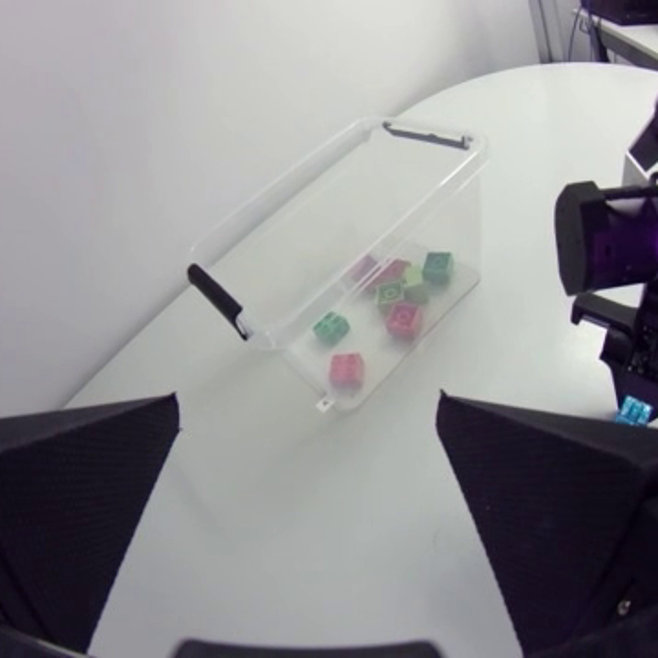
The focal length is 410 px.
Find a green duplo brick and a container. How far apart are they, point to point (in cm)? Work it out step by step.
Green duplo brick: pixel (333, 328), depth ≈ 33.3 cm
Container: pixel (370, 211), depth ≈ 51.4 cm
Offset across the image ≈ 14.7 cm
Depth offset = 51.4 - 33.3 = 18.1 cm
Distance = √(offset across the image² + depth offset²) = √(14.7² + 18.1²) = 23.3 cm
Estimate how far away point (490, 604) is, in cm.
23.8
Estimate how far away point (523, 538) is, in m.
0.062
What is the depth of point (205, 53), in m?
0.568
